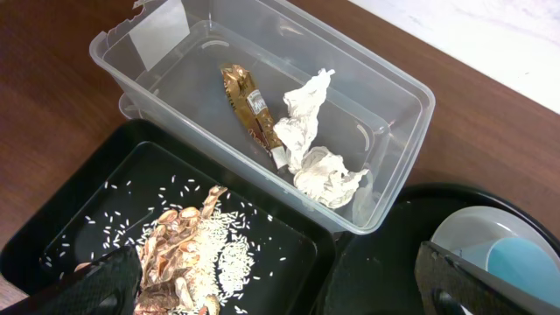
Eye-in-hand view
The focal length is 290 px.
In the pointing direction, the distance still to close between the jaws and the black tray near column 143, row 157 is 0.230 metres.
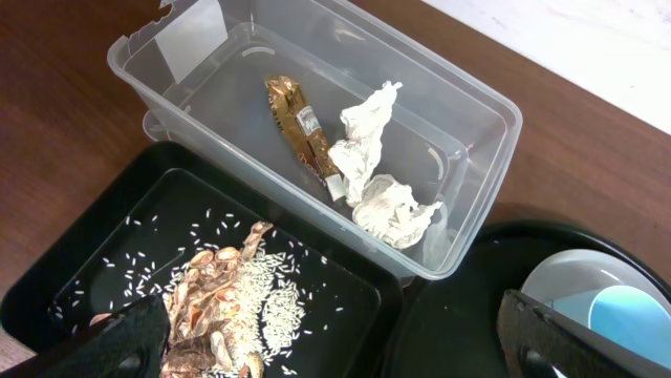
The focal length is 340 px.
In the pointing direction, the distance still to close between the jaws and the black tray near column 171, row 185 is 0.232 metres.
